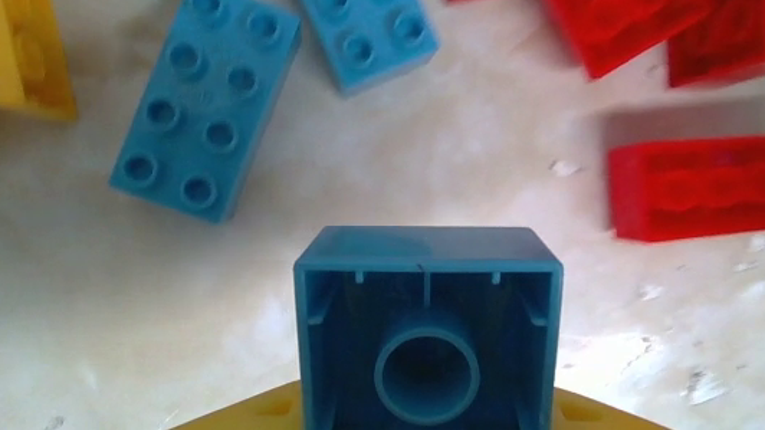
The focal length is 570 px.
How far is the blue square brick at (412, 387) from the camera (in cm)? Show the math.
Real size ≈ 3.1 cm
Endpoints: (304, 387), (552, 387)
Size in the image = 552 - 304 = 248 px
Depth = focal length · real size / size in the image = 570 · 3.1 / 248 = 7.1 cm
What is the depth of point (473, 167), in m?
0.19
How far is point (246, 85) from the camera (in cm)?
15.8
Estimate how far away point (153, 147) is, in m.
0.15
